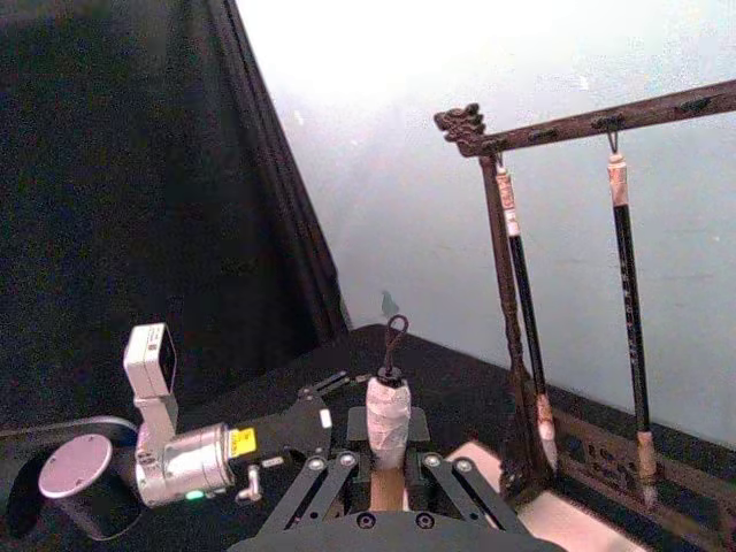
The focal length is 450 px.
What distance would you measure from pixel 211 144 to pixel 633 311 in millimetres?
861

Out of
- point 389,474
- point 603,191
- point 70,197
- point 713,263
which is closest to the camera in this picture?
point 389,474

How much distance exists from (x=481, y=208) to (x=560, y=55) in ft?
0.69

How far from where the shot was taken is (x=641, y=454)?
30.0 centimetres

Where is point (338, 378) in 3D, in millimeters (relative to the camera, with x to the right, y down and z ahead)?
(-28, 106, 467)

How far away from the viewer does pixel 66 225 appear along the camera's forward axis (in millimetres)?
810

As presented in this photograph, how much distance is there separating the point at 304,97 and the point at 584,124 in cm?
68.3

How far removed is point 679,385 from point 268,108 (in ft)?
2.83

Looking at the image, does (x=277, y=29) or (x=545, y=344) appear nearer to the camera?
(x=545, y=344)

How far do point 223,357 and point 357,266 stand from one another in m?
0.35

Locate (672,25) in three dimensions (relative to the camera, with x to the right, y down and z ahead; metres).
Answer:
(0.233, -0.191, 0.341)

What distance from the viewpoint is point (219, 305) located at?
0.96 m

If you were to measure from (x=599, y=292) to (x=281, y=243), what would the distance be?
2.287 ft

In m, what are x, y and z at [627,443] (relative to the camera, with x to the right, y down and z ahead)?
(0.189, 0.121, 0.324)

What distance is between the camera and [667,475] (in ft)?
0.98

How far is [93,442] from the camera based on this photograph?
0.40 metres

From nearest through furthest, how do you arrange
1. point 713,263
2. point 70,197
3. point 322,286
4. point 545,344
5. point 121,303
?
point 713,263
point 545,344
point 70,197
point 121,303
point 322,286

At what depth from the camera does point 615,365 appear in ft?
1.66

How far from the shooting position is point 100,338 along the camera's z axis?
0.85 m

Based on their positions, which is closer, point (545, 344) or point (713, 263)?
point (713, 263)

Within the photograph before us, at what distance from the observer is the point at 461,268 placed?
0.67 metres

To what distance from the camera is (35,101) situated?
772 mm

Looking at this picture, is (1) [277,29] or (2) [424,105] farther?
(1) [277,29]
